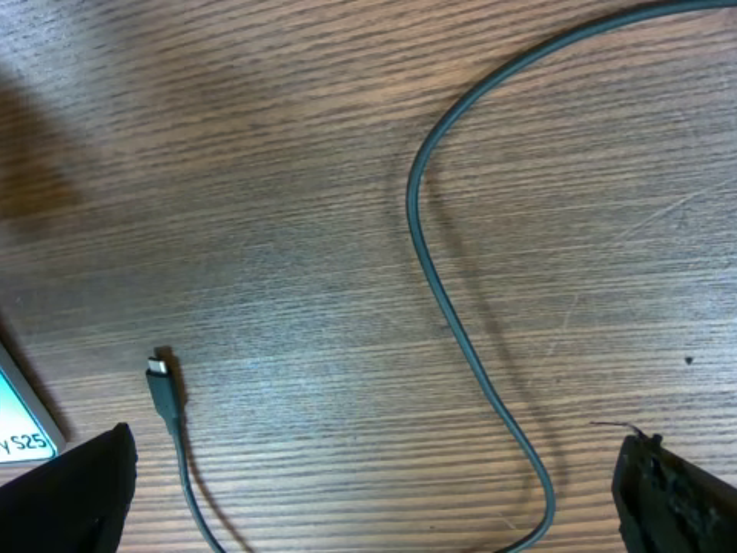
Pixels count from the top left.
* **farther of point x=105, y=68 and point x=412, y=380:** point x=412, y=380
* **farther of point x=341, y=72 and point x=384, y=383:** point x=384, y=383
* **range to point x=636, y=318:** 7.0 inches
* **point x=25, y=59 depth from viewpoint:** 6.5 inches
